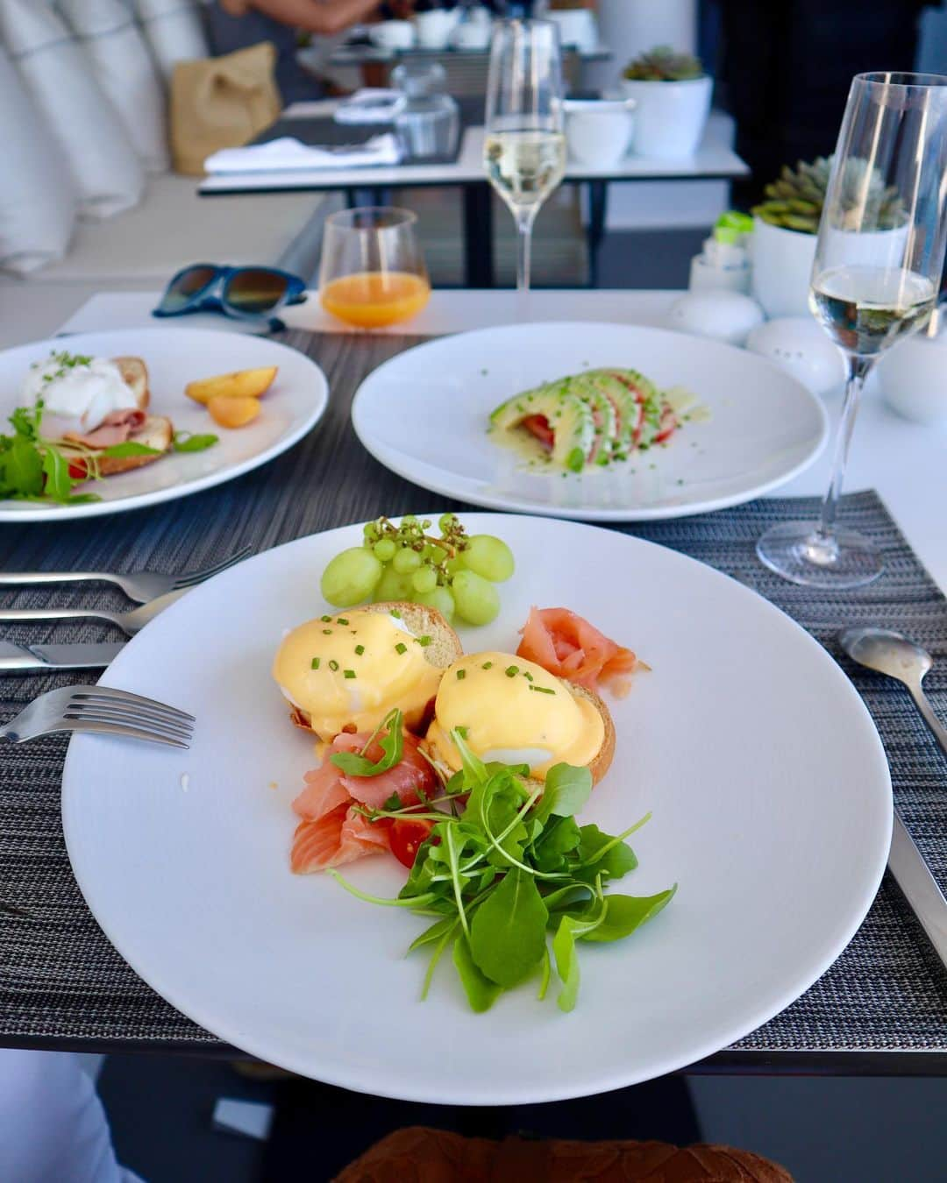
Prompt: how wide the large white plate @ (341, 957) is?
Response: 30.5 cm

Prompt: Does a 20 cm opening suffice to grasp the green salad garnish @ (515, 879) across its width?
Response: yes

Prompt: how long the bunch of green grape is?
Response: 8.3 cm

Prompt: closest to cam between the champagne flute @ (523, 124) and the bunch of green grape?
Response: the bunch of green grape

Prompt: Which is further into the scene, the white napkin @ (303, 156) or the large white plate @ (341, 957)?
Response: the white napkin

